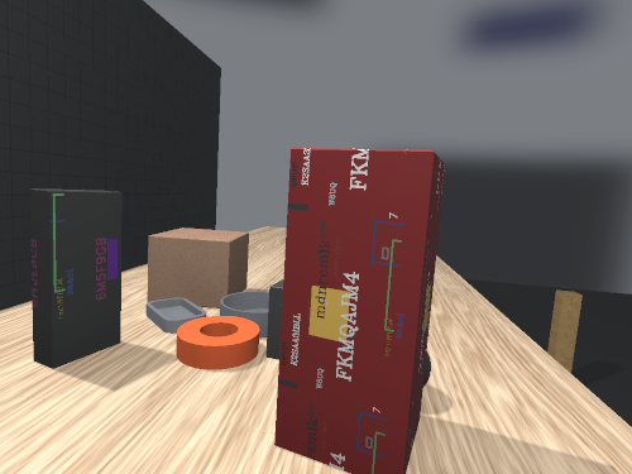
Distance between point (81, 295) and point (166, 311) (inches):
5
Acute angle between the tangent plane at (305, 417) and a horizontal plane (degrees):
90
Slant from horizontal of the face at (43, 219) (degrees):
90
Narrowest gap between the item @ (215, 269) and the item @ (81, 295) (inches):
4
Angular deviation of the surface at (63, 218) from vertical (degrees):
0
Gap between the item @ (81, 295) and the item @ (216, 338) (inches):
2
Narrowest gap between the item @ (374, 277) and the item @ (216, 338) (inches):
3
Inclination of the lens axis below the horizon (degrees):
7
